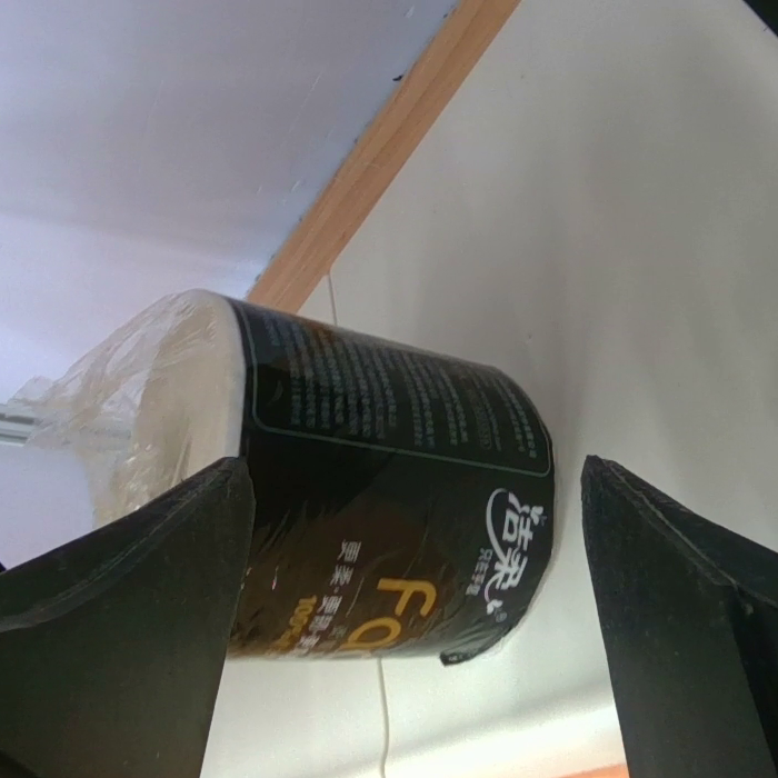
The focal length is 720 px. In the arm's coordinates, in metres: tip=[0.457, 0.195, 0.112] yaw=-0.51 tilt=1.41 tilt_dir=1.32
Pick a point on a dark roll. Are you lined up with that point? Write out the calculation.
Dark roll: at (382, 450)
Spot straight below the gripper: (643, 519)
Error right in the image ≈ -0.029 m
Error up in the image ≈ 0.016 m
Image right, in the arm's axes = (cos(yaw), sin(yaw)) = (cos(-0.51), sin(-0.51)) = (0.873, -0.488)
Image up, in the arm's axes = (-sin(yaw), cos(yaw)) = (0.488, 0.873)
Move = error right × image right + error up × image up = -0.029 × (0.873, -0.488) + 0.016 × (0.488, 0.873) = (-0.018, 0.028) m
Goal = tip + move = (0.457, 0.195) + (-0.018, 0.028) = (0.439, 0.223) m
Length of the move = √((-0.018)² + 0.028²) = 0.033 m
Lined up (within 0.02 m)? 0.033 ≥ 0.02, so no
